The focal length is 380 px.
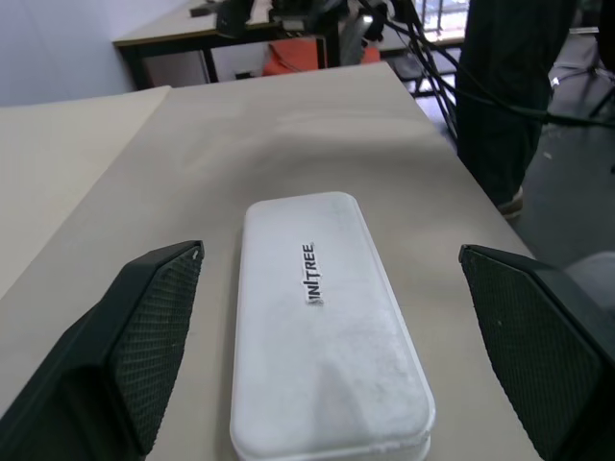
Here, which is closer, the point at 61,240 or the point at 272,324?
the point at 272,324

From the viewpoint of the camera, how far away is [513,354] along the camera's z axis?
0.08 meters

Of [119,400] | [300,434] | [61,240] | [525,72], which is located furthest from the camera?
[525,72]

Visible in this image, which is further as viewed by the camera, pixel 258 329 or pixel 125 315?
pixel 258 329

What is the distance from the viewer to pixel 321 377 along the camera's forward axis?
181 mm

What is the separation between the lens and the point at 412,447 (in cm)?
15.9

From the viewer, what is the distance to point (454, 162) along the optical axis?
386mm

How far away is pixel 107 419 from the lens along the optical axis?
0.199 feet

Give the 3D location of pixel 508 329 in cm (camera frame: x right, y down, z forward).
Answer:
(4.3, 2.1, 8.0)

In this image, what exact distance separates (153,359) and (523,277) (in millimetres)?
73

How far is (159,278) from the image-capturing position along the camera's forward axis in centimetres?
7.3

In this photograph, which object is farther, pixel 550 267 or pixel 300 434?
pixel 300 434

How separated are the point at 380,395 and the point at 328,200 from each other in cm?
16.9

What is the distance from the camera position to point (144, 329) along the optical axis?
6.7 centimetres

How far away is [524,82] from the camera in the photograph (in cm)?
93.6

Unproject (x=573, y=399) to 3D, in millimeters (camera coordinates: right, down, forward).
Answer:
(43, 27, 61)

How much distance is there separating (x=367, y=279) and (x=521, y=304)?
0.16m

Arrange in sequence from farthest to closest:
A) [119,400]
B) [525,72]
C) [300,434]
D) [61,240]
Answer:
1. [525,72]
2. [61,240]
3. [300,434]
4. [119,400]

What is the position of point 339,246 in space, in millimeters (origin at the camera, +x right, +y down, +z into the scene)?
(22, 10, 261)

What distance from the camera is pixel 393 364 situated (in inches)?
7.18

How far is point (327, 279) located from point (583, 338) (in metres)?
0.18

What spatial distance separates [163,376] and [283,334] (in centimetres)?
13.4
